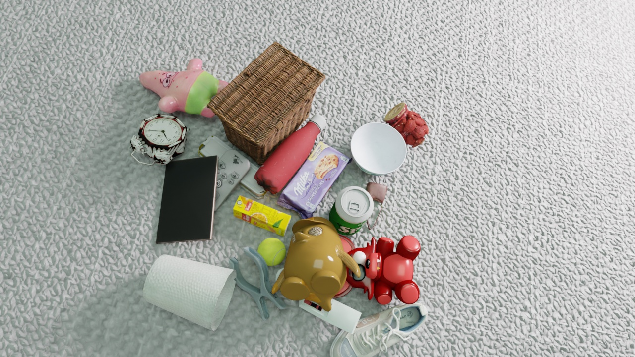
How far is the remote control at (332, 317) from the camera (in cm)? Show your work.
Edge pixels: (300, 300), (355, 326)
Real size parallel to the image plane ~ 13.8 cm
Size in pixels = sqrt((355 - 300)**2 + (326 - 300)**2) = 61 px
Focal length ~ 460 px
Distance from the camera = focal length * real size / size in pixels = 460 * 13.8 / 61 = 104.1 cm
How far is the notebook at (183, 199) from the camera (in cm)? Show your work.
Edge pixels: (191, 158), (184, 241)
Real size parallel to the image plane ~ 19.9 cm
Size in pixels = sqrt((191 - 184)**2 + (241 - 158)**2) = 83 px
Distance from the camera = focal length * real size / size in pixels = 460 * 19.9 / 83 = 110.3 cm
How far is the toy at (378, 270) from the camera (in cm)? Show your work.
Edge pixels: (346, 285), (417, 285)
Real size parallel to the image plane ~ 16.5 cm
Size in pixels = 417 - 346 = 71 px
Distance from the camera = focal length * real size / size in pixels = 460 * 16.5 / 71 = 106.9 cm
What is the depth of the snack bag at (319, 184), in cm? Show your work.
Edge pixels: (334, 148), (292, 209)
Real size parallel to the image plane ~ 18.6 cm
Size in pixels = sqrt((334 - 292)**2 + (209 - 148)**2) = 74 px
Distance from the camera = focal length * real size / size in pixels = 460 * 18.6 / 74 = 115.6 cm
